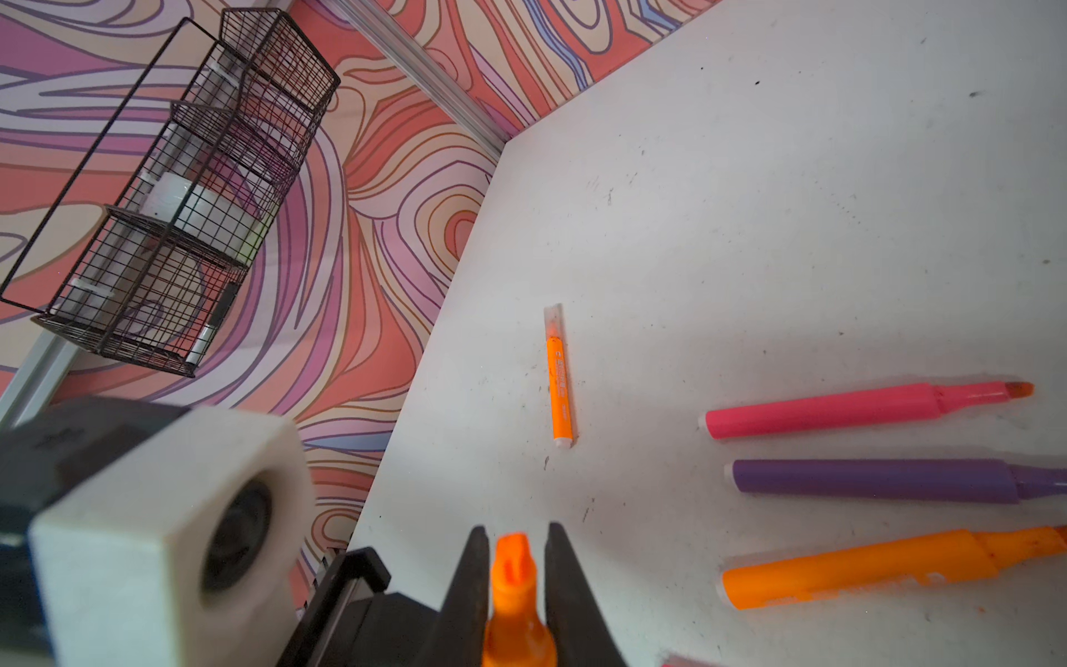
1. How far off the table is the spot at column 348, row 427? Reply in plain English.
Relative to the table, the height of the spot at column 348, row 427 is 43 mm.
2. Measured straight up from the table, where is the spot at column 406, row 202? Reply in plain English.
Measured up from the table, the spot at column 406, row 202 is at 104 mm.
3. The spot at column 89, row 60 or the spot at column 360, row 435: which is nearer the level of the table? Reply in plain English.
The one that's lower is the spot at column 360, row 435.
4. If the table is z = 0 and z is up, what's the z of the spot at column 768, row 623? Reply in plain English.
The spot at column 768, row 623 is 0 mm above the table.
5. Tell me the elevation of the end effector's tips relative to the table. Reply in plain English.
The tool tip's height over the table is 166 mm.
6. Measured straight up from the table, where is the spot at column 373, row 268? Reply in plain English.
Measured up from the table, the spot at column 373, row 268 is at 107 mm.
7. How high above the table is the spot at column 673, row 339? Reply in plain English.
Measured up from the table, the spot at column 673, row 339 is at 0 mm.
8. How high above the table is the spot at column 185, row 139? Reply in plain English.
Relative to the table, the height of the spot at column 185, row 139 is 367 mm.
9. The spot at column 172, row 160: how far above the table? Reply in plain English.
Measured up from the table, the spot at column 172, row 160 is at 366 mm.
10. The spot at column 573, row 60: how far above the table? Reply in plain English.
Relative to the table, the height of the spot at column 573, row 60 is 27 mm.
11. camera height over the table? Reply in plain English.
The lens's height over the table is 238 mm.
